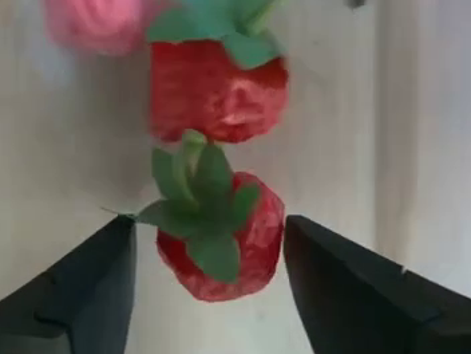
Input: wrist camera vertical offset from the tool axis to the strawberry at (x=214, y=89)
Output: 3.9 cm up.
